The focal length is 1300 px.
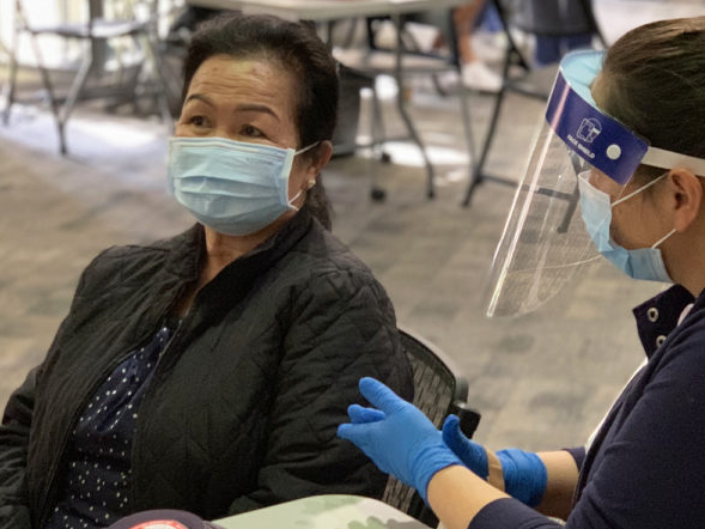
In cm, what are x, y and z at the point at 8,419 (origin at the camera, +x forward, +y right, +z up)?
(206, -53, -24)

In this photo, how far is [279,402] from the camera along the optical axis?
5.94ft

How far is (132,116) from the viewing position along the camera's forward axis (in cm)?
694

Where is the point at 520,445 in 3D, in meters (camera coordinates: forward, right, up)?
(3.41, 0.44, -0.48)

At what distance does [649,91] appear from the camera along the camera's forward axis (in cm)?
139

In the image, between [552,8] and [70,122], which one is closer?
[552,8]

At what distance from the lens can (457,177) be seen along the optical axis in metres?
5.88

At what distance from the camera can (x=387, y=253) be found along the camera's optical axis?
16.1 feet

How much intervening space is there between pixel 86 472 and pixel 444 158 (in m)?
4.41

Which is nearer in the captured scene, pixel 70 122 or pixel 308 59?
pixel 308 59

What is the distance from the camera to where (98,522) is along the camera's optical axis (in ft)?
6.15

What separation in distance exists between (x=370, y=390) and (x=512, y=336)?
261 centimetres

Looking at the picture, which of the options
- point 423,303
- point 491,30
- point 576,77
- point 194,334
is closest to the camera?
point 576,77

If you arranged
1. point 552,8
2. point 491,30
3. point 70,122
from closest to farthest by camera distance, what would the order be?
1. point 552,8
2. point 70,122
3. point 491,30

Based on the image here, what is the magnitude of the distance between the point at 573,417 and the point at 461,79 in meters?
2.46

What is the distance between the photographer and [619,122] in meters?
1.42

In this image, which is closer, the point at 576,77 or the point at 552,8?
the point at 576,77

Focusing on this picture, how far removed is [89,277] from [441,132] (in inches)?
183

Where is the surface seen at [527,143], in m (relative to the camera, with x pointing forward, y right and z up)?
(6.46, 0.87, 0.61)

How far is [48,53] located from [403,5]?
320 cm

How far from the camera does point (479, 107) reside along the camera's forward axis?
7.10m

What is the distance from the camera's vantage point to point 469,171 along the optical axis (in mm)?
5951

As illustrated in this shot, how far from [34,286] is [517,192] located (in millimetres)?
3177
